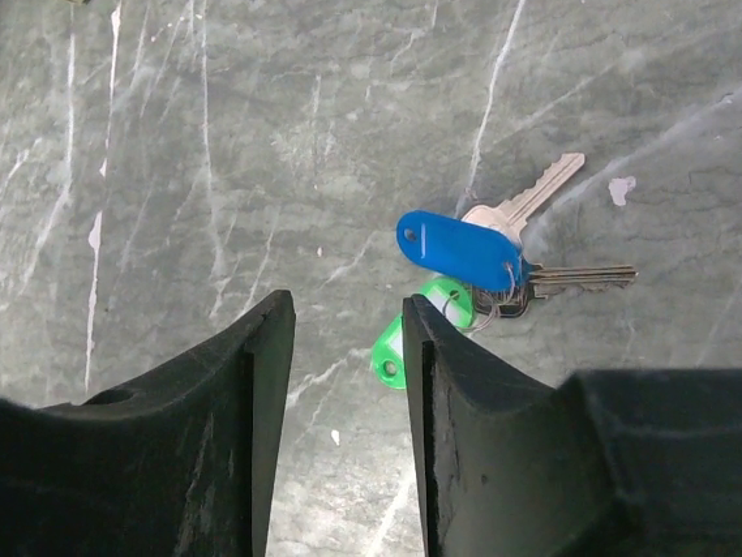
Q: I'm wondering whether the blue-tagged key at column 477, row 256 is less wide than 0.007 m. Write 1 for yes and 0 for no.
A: 0
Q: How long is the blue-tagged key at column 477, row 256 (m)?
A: 0.049
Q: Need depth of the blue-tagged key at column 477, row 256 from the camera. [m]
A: 0.171
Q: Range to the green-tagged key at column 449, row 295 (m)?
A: 0.185
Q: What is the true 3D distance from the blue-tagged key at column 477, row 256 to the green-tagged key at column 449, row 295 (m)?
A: 0.021
